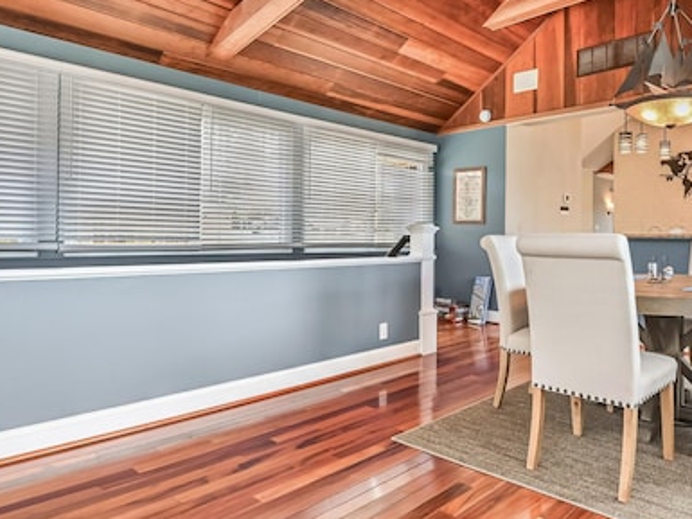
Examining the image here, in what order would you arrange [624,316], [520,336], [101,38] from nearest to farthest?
1. [624,316]
2. [520,336]
3. [101,38]

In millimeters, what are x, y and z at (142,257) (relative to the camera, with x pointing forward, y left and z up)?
(3977, 1415, 26)

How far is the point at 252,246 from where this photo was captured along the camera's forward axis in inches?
180

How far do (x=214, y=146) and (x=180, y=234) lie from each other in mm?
746

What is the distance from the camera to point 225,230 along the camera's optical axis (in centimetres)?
437

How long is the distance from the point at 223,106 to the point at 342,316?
1.91 meters

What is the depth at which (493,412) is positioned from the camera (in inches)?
122

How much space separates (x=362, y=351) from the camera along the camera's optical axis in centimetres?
412

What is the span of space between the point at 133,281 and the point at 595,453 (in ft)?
8.41

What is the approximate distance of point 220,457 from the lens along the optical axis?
8.70 ft

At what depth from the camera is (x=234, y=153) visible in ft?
14.4

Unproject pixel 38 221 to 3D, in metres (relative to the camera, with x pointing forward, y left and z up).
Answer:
(3.43, 1.82, 0.24)

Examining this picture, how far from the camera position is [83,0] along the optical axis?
331 centimetres

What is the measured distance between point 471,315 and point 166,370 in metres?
3.66

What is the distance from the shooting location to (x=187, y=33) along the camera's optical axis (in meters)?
3.81

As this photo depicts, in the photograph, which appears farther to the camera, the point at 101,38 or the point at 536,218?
the point at 536,218

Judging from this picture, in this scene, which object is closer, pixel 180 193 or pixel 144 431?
pixel 144 431

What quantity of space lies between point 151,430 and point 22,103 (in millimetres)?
2054

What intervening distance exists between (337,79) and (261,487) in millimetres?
3568

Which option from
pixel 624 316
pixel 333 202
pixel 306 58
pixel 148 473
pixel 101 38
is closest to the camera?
pixel 624 316

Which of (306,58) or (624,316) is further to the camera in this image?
(306,58)

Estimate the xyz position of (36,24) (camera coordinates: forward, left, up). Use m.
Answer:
(3.36, 1.83, 1.43)

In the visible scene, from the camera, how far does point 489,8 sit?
183 inches
